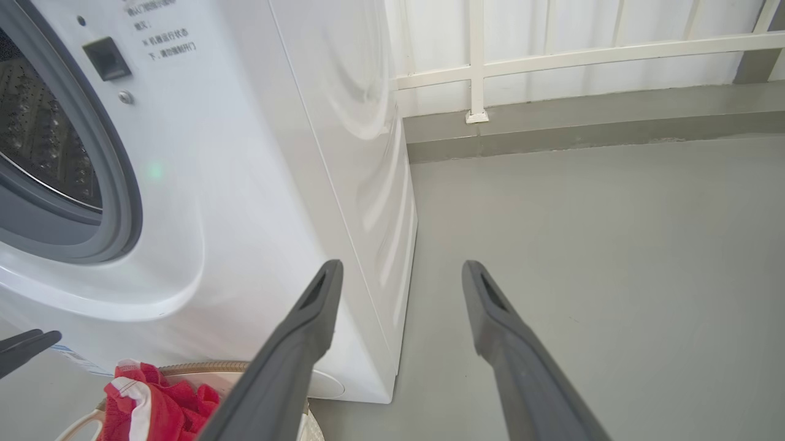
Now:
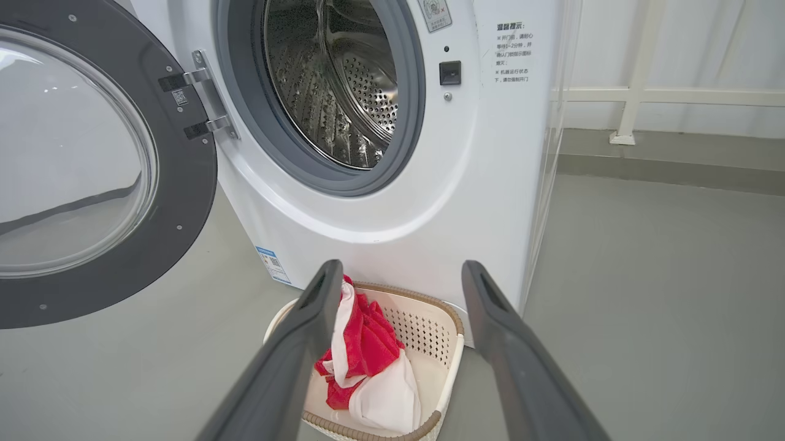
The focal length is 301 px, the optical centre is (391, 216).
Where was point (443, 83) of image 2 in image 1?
[106, 77]
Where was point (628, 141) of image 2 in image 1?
[482, 118]
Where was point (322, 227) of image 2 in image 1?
[98, 307]
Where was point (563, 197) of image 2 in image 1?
[434, 186]
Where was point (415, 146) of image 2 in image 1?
[134, 177]
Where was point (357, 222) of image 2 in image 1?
[136, 291]
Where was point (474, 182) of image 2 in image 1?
[222, 218]
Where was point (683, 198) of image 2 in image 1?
[539, 163]
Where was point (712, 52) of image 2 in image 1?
[536, 19]
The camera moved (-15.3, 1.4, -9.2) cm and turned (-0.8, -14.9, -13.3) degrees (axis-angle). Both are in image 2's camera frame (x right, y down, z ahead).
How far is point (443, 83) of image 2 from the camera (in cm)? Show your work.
Same point in image 1: (106, 77)
Lens distortion: too large to triangulate
Depth by eye ≈ 30.6 cm
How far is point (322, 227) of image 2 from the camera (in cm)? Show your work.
Same point in image 1: (98, 307)
Lens distortion: too large to triangulate
Depth by eye ≈ 53.5 cm
